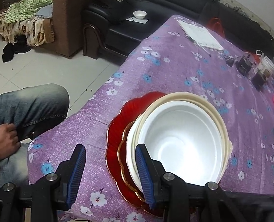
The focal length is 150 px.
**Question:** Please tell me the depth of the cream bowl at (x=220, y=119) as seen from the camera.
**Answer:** Approximately 193 millimetres.

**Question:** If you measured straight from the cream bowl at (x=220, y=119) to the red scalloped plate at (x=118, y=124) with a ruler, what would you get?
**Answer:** Best guess: 147 millimetres.

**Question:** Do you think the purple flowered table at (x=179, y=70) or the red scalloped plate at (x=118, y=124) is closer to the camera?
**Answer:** Should be the red scalloped plate.

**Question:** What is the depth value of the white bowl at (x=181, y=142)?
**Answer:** It's about 198 millimetres away.

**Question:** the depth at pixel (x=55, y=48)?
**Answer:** 1263 millimetres, roughly.

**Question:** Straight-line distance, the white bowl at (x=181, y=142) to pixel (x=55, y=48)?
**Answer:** That's roughly 1519 millimetres.

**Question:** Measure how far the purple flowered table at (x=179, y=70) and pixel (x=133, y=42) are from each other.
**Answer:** They're about 867 millimetres apart.

